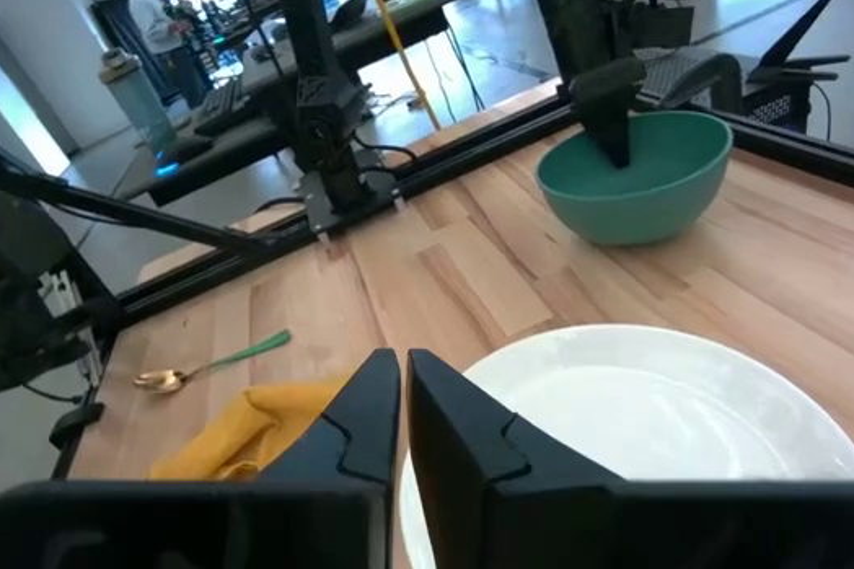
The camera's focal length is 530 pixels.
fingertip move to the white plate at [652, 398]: 176 millimetres right; 131 millimetres down; 187 millimetres forward
